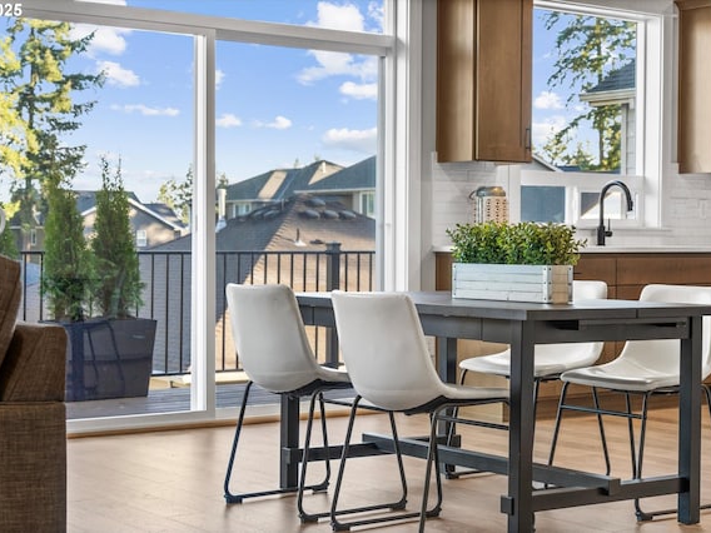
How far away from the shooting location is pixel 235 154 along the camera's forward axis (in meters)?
6.70

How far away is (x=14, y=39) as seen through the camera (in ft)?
19.6

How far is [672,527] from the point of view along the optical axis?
4.12m

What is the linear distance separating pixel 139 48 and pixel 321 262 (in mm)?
1568

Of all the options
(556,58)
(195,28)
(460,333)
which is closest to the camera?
(460,333)

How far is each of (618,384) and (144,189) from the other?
2887 mm

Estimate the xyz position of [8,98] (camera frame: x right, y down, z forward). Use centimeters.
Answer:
(-167, -81, 599)

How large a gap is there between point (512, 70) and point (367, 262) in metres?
1.37

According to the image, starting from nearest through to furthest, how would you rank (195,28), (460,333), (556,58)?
(460,333), (195,28), (556,58)

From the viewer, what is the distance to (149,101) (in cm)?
637

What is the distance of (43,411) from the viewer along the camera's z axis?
125 inches

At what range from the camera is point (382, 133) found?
7.20 metres

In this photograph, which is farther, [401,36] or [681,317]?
[401,36]

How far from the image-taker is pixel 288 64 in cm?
687

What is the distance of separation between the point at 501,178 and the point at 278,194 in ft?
4.62

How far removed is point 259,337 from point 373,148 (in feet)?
9.59

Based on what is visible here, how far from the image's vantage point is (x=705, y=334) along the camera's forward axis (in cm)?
476

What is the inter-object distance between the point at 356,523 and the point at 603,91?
4.71 meters

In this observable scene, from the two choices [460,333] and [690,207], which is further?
[690,207]

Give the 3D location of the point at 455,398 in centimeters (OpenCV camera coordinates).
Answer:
(31, 41, 388)

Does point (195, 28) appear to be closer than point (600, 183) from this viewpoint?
Yes

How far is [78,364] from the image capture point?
6.19 m

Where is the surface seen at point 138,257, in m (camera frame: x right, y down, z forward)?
(-1.11, -0.05, 6.38)
